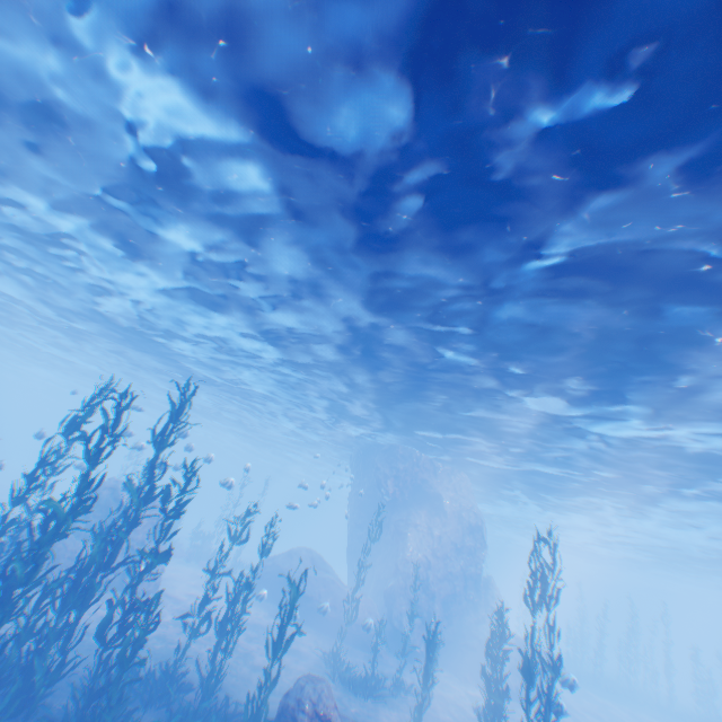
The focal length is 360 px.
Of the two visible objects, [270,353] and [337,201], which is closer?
[337,201]

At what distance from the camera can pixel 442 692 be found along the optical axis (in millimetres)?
18562

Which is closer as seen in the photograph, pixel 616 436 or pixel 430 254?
pixel 430 254

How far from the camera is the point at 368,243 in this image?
9.96m

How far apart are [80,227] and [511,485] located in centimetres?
3154

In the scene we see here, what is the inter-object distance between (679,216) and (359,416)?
20.0m

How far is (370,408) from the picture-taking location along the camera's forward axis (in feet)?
73.9

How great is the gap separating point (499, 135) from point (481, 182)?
3.18ft

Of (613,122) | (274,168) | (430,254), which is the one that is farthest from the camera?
(430,254)

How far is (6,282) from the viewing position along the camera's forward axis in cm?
2150

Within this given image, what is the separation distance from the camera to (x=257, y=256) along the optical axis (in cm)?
1198

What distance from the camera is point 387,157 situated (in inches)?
299

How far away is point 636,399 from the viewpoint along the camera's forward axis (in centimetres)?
1295

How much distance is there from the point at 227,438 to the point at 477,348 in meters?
49.5

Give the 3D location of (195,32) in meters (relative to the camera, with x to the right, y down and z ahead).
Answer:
(-3.00, -5.97, 6.55)

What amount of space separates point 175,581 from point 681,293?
28.1m

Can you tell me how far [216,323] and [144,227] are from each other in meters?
6.07

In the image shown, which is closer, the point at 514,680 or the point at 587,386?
the point at 587,386

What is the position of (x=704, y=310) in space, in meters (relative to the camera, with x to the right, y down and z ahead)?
(8.27, -1.21, 8.70)

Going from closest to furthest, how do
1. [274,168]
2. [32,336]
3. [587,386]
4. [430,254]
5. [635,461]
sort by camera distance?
[274,168]
[430,254]
[587,386]
[635,461]
[32,336]

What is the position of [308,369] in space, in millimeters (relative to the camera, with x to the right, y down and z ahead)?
(-2859, 461, 19672)

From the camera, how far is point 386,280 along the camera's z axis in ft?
36.6

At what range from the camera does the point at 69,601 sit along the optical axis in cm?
880
